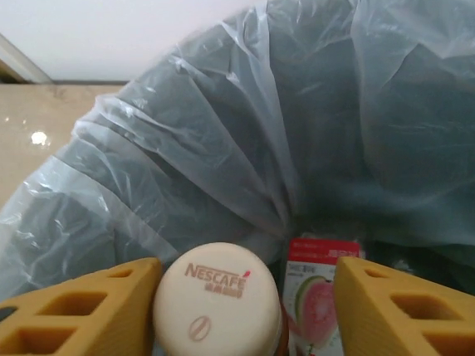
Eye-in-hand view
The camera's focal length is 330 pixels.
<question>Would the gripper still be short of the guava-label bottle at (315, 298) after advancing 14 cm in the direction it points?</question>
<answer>nope</answer>
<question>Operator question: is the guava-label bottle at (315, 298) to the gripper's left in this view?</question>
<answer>nope</answer>
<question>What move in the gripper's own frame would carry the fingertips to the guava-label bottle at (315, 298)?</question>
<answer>right by 4.5 cm / down by 11.6 cm / forward by 8.7 cm</answer>
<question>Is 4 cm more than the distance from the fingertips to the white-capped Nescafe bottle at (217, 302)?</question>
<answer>yep</answer>
